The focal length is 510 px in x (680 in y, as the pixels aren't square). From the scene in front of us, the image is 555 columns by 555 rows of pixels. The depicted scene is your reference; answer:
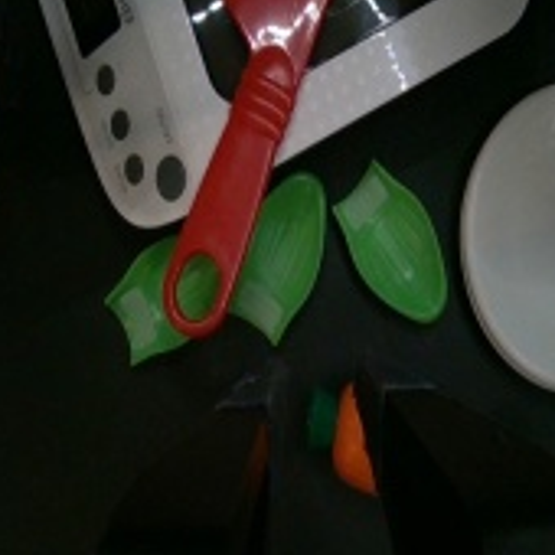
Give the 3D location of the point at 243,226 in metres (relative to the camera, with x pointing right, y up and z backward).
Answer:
(-0.015, 0.016, -0.226)

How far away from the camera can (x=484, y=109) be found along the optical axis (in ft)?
0.87

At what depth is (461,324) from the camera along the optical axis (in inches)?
10.20

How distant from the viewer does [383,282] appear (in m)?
0.25

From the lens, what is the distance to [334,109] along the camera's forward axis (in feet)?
0.77

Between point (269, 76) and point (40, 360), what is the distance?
160mm

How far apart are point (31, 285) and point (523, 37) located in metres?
0.28

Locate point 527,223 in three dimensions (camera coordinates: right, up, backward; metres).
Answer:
(0.123, 0.020, -0.248)

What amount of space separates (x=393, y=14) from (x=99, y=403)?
0.664 feet

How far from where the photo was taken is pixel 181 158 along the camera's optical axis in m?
0.24

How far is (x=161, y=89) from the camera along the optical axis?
241 mm

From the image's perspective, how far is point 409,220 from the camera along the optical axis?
0.838 ft

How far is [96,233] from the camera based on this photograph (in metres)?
0.27

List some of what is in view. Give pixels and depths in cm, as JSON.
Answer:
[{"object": "white panel", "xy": [132, 50], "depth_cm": 24.5}]

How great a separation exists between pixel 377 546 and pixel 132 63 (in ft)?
0.70
